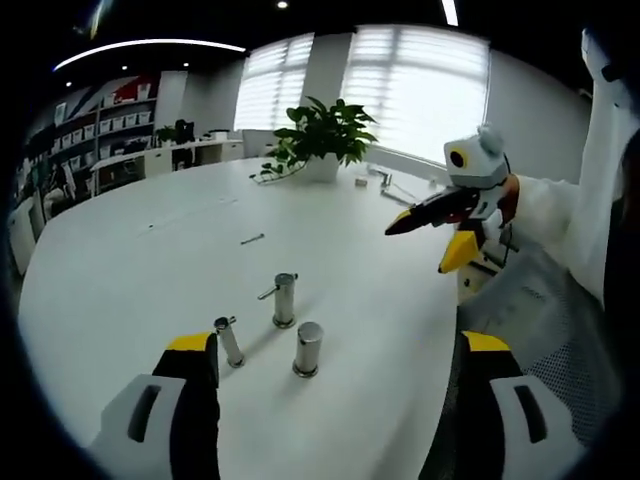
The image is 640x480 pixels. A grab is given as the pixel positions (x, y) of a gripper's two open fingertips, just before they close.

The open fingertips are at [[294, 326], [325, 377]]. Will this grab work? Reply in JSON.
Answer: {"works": true}

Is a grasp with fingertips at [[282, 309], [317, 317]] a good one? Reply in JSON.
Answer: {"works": false, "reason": "misses"}

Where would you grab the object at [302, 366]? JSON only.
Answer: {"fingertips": [[284, 347], [331, 355]]}

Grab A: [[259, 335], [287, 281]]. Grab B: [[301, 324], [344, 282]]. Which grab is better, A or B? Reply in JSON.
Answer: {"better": "A", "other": "misses"}

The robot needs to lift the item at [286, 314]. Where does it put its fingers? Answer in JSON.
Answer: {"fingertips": [[266, 288], [300, 314]]}

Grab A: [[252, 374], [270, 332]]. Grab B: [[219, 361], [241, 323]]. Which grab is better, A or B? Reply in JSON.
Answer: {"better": "B", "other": "misses"}

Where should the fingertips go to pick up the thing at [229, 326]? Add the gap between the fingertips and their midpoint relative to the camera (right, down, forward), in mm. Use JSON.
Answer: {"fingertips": [[214, 334], [247, 347]], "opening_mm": 35, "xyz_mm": [-92, 86, 157]}

